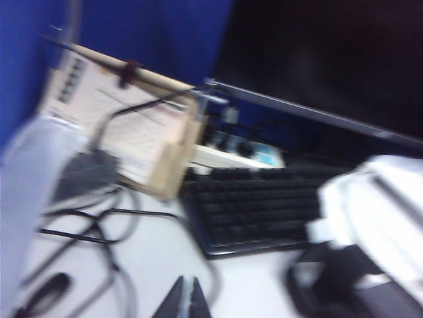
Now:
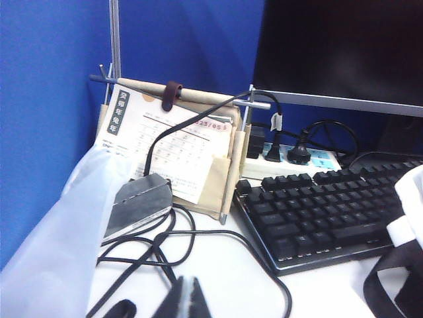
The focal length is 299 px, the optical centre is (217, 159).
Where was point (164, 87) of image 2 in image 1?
[125, 64]
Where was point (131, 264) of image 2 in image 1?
[70, 238]
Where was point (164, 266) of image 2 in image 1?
[103, 243]
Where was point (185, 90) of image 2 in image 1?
[145, 71]
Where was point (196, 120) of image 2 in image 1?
[153, 103]
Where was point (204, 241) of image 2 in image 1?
[146, 221]
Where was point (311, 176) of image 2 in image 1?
[255, 171]
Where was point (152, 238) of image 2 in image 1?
[94, 214]
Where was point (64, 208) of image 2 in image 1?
[3, 176]
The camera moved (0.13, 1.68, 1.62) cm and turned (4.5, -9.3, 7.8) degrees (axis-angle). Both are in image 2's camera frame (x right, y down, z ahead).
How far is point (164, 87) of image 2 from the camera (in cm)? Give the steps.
Match in image 1: (125, 64)
Lens distortion: small
Without the rotation = (125, 64) rotated by (-4.5, 9.3, -7.8) degrees = (168, 102)
Disparity in y = 102 - 87 = 15 px
Pixels from centre = 102 - 159 = -57 px
Depth = (focal length × move down - pixels from centre × move ahead) / disparity = (299 × 1.68 - (-57) × 1.62) / 15 = (502.32 - (-92.34)) / 15 = 594.66 / 15 = 39.6 cm
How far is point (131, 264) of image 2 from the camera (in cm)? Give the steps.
Match in image 1: (70, 238)
Lens distortion: small
Without the rotation = (70, 238) rotated by (-4.5, 9.3, -7.8) degrees = (136, 274)
Disparity in y = 274 - 264 = 10 px
Pixels from centre = 274 - 159 = 115 px
Depth = (focal length × move down - pixels from centre × move ahead) / disparity = (299 × 1.68 - 115 × 1.62) / 10 = (502.32 - 186.3) / 10 = 316.02 / 10 = 31.6 cm
